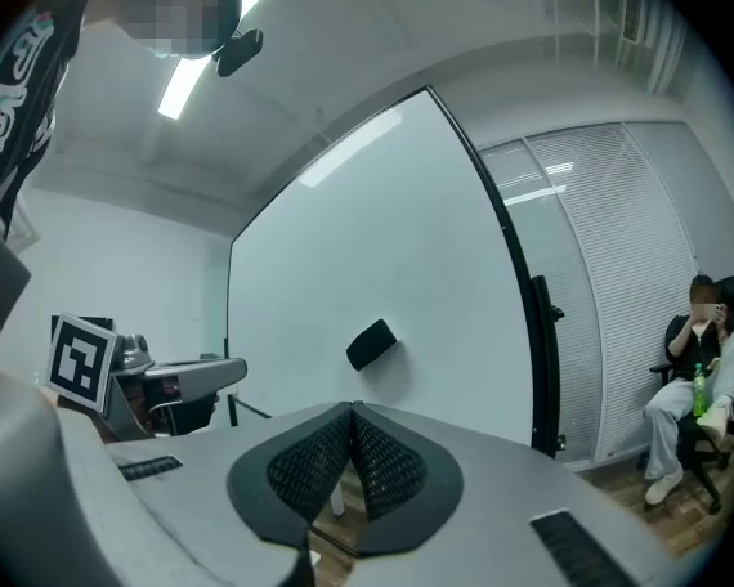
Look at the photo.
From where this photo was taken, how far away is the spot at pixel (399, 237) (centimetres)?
38 cm
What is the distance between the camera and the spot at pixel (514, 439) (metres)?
0.21 m
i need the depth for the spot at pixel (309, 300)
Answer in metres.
0.50 m
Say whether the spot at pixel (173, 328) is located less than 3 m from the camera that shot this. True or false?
true
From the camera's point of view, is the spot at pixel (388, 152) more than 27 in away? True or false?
false
